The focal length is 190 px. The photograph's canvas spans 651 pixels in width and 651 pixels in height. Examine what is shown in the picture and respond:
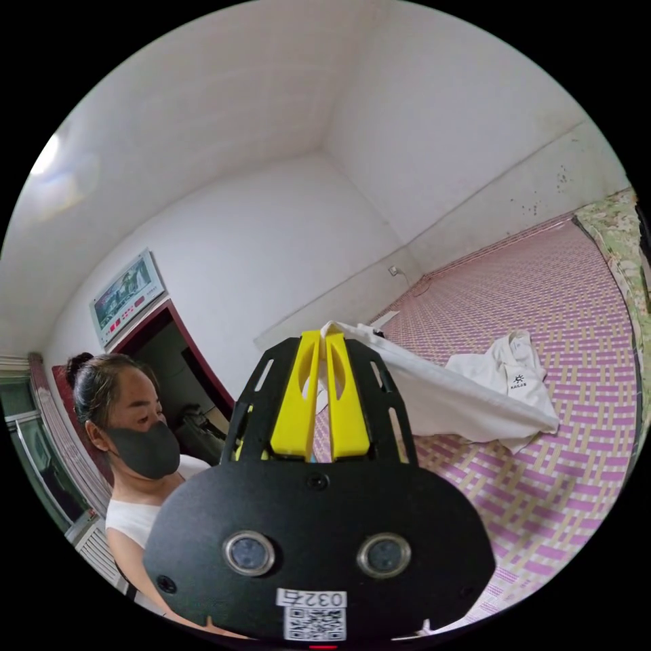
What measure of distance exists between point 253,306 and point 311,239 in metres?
0.841

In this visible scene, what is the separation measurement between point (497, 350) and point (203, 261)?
2112 mm

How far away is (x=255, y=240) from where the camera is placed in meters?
1.607

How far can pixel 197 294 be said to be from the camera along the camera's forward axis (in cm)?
150.6

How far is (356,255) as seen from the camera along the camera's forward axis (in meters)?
1.803

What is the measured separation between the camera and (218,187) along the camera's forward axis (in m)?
1.498

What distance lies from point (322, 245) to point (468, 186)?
1.389 meters

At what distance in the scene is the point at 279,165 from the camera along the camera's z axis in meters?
1.634

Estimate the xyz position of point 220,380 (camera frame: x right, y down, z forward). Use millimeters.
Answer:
(-974, 422, 1570)

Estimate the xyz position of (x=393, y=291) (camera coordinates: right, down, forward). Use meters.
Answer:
(0.686, -0.427, 1.866)

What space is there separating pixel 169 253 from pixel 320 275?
1.546 metres

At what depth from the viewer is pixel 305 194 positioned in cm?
170.5

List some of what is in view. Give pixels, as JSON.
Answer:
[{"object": "mat", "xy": [577, 462]}, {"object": "shirt", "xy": [475, 407]}, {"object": "person", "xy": [129, 441]}]

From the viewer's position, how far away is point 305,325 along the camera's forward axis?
5.554 feet

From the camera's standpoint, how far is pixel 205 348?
1.532 meters
